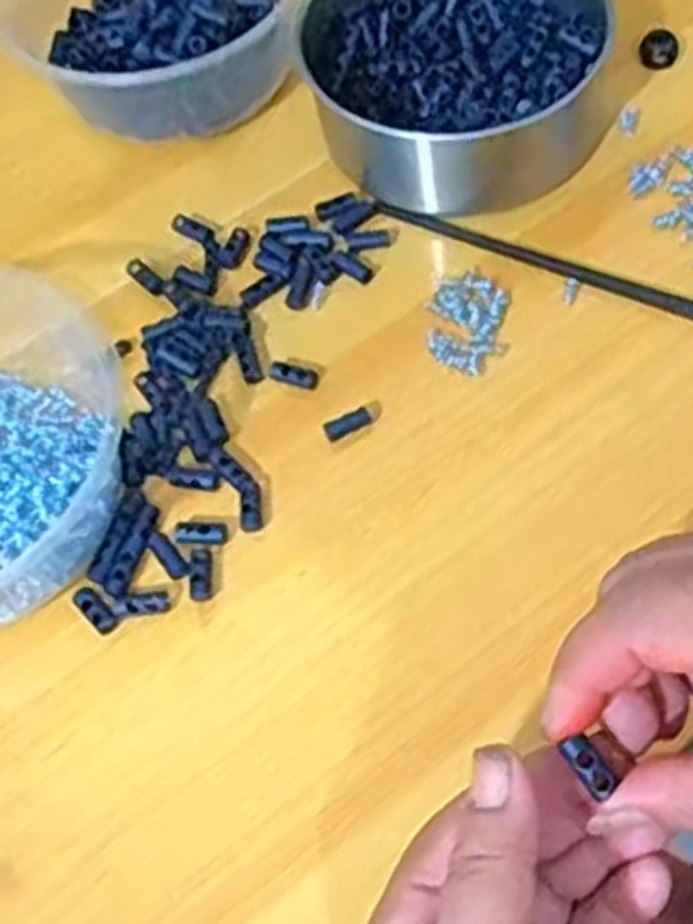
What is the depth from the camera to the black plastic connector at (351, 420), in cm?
42.2
